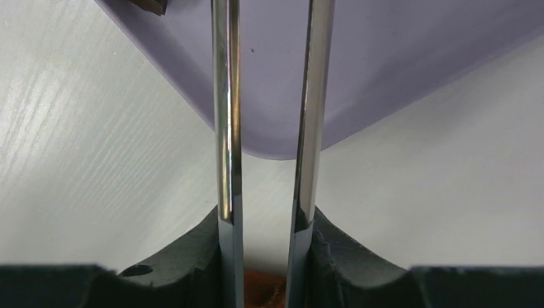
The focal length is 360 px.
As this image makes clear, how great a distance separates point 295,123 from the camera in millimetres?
164

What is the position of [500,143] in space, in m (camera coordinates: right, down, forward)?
(0.103, -0.005, 0.160)

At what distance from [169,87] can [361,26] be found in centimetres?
8.8

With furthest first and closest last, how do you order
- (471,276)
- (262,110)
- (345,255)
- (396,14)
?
1. (262,110)
2. (396,14)
3. (345,255)
4. (471,276)

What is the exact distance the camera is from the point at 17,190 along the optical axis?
0.714 feet

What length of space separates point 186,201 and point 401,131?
12.2 cm

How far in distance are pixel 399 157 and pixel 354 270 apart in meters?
0.110

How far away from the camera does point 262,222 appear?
0.207 metres

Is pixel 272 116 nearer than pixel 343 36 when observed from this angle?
No

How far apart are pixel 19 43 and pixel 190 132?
0.282 feet

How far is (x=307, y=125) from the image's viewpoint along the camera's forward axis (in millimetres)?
93

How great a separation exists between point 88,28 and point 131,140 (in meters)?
0.057

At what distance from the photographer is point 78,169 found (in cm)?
20.2

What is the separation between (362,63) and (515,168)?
0.091 metres

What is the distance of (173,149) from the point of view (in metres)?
0.185

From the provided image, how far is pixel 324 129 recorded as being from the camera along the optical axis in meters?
0.160

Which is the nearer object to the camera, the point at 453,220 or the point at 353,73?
the point at 353,73

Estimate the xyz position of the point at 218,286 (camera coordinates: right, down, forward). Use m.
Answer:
(-0.012, 0.031, 0.082)

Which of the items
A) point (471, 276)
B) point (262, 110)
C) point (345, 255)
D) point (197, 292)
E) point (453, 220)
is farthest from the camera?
point (453, 220)

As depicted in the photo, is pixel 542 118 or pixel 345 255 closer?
pixel 345 255

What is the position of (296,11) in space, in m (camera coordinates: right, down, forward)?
(0.009, -0.054, 0.137)

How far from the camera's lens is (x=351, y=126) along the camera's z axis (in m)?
0.156

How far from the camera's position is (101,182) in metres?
0.205
